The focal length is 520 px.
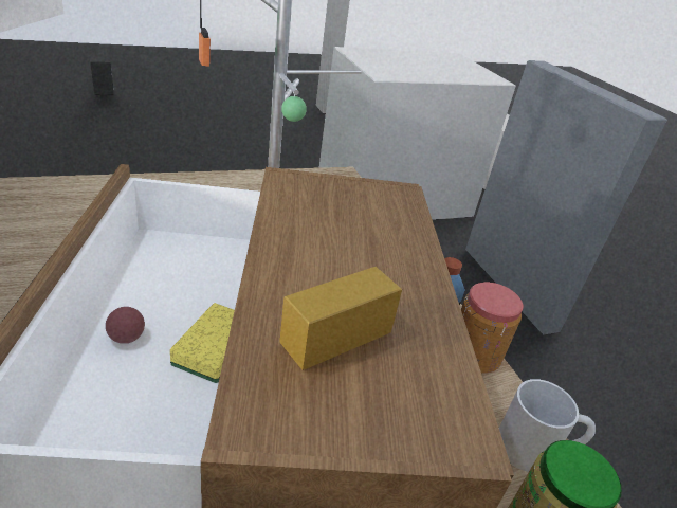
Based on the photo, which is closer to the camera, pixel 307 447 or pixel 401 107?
pixel 307 447

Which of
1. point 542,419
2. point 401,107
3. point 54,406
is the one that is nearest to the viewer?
point 54,406

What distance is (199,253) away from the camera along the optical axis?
0.78m

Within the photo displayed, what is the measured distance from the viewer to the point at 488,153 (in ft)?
8.08

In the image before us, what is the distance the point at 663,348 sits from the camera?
6.578ft

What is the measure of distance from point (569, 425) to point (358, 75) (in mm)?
1834

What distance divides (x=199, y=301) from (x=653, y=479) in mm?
1483

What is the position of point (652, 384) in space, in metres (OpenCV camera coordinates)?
(1.097, 0.457, 1.833)

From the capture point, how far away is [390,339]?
51.2 cm

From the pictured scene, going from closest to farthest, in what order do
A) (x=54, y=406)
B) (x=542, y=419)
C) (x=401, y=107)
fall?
(x=54, y=406), (x=542, y=419), (x=401, y=107)

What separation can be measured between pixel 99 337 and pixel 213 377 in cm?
15.3

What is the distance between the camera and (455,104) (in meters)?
2.24

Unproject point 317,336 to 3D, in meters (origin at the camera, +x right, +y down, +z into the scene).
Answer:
(-0.018, 0.070, 0.447)

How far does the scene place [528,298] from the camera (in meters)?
2.03

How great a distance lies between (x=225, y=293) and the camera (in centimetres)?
71.2

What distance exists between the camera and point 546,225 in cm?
190.5

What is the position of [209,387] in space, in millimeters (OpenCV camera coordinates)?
(-142, 148, 578)

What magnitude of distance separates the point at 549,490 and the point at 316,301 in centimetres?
30.9

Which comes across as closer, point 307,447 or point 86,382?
point 307,447

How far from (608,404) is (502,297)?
1.20m

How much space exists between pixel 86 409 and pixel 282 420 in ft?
0.81

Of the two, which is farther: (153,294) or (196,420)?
(153,294)

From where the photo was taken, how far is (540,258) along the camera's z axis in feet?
6.40
